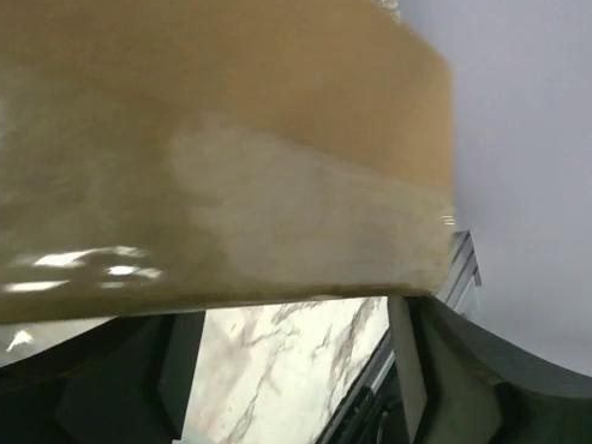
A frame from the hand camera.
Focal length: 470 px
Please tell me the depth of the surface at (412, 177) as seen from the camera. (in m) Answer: approx. 0.115 meters
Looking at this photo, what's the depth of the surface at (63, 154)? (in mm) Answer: approx. 62 millimeters
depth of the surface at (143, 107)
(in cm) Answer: approx. 6.9 centimeters
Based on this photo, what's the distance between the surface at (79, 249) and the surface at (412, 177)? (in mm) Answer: approx. 78 millimeters
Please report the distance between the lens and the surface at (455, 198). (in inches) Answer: approx. 24.2 inches
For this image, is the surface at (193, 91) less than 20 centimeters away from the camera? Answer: yes
